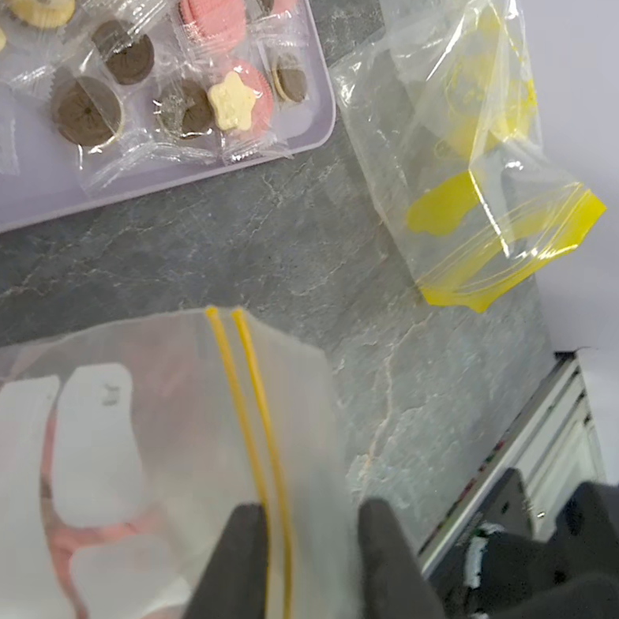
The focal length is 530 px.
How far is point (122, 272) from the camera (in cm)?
26.6
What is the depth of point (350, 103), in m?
0.391
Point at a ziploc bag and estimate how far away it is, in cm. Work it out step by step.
Location: (485, 210)
Endpoints: (352, 142), (530, 71)
Apparent size = √((530 − 352)² + (142 − 71)²) = 192 px
Physical size ≈ 13.0 cm
Depth = focal length × physical size / apparent size = 530 × 13.0 / 192 = 35.9 cm
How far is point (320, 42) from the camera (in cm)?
39.9
